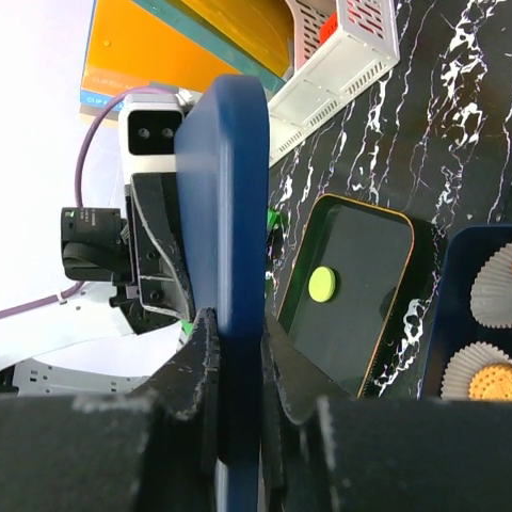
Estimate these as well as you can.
To keep a napkin apart from the black tray seen at (364,240), which side of the photo, right or left, should it be placed on?
1: left
2: right
1
Suppose the black tray seen at (364,240) and a cup placed at the exact middle of the image trade positions. Which way does the black tray seen at (364,240) travel, left or right?
1: right
2: left
2
